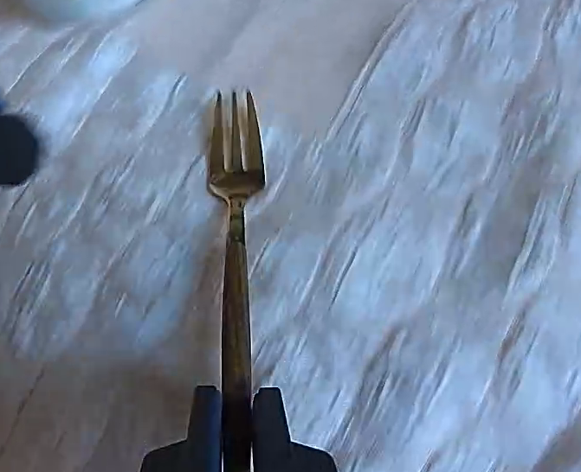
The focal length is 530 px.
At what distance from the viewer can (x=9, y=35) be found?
0.209m

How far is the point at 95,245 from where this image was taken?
15.2 cm

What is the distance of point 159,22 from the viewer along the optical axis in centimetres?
18.9

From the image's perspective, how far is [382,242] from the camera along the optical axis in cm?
14.1

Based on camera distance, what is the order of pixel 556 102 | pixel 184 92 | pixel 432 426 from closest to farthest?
pixel 432 426, pixel 556 102, pixel 184 92

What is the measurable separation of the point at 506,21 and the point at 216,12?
0.104 meters

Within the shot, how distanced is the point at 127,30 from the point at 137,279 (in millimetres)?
105

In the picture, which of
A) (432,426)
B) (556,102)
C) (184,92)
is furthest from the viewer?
(184,92)

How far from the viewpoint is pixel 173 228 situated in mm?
151

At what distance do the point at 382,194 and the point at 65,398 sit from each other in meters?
0.105

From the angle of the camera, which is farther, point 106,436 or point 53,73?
point 53,73

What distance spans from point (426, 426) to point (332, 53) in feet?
0.388

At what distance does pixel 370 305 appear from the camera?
134 mm

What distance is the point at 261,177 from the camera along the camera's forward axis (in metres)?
0.153

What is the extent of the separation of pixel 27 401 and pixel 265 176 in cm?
9.5

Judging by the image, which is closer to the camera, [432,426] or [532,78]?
[432,426]

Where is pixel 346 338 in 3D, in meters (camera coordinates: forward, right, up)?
(0.131, 0.014, -0.025)

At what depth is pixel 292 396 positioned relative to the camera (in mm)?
127

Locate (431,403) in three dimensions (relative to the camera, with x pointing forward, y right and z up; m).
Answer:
(0.121, 0.035, -0.039)

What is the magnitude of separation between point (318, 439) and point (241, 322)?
0.035 metres

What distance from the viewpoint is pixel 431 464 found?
114 millimetres

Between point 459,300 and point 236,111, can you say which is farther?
point 236,111

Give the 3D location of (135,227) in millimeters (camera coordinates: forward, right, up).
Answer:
(153, -46, 3)
